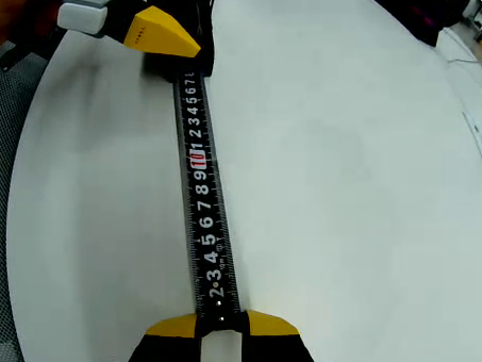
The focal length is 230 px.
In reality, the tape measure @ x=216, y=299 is 2.1 centimetres wide.
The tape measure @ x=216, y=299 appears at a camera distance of 10.9 centimetres.
